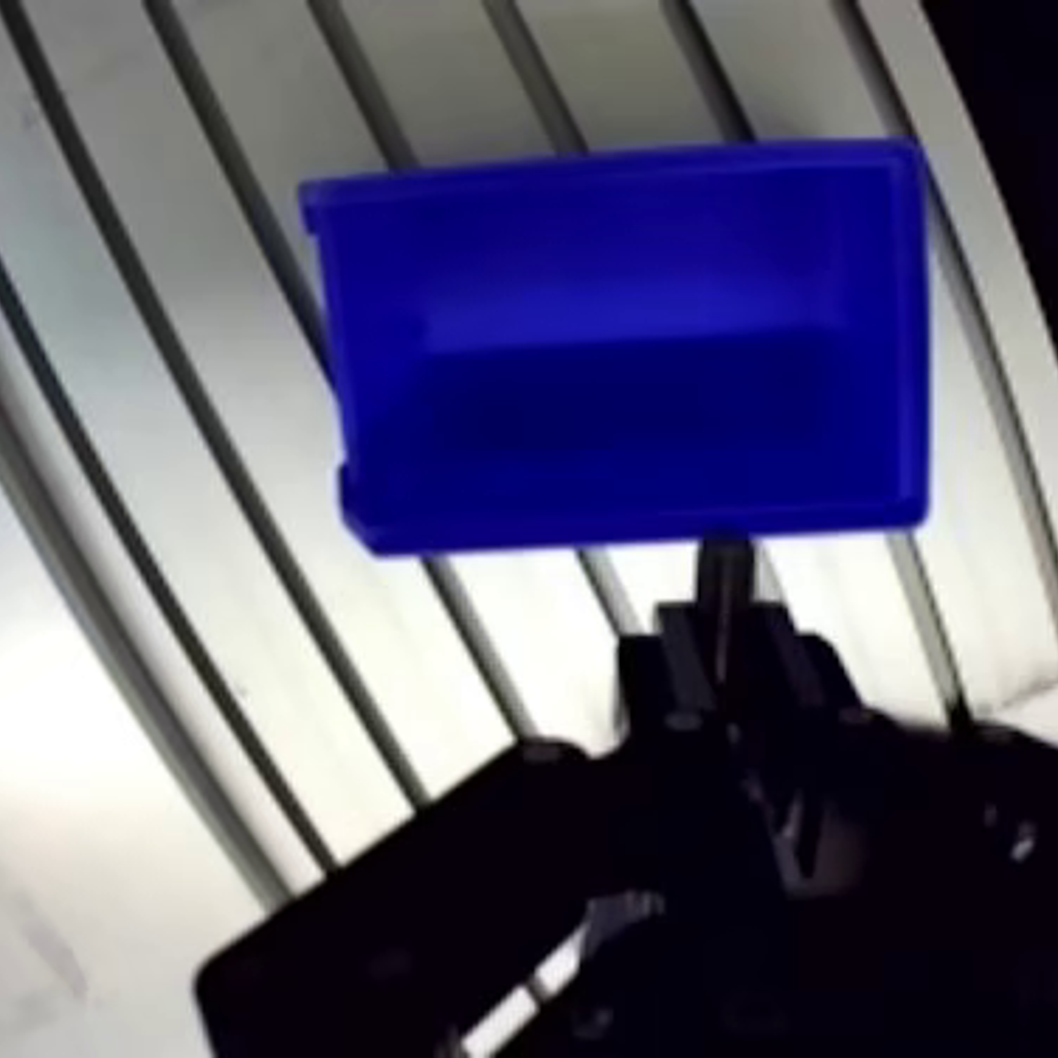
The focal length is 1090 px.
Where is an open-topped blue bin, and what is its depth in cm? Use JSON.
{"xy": [623, 339], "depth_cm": 33.9}
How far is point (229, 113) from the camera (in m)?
0.325
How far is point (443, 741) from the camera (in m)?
0.393
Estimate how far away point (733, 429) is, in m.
0.331
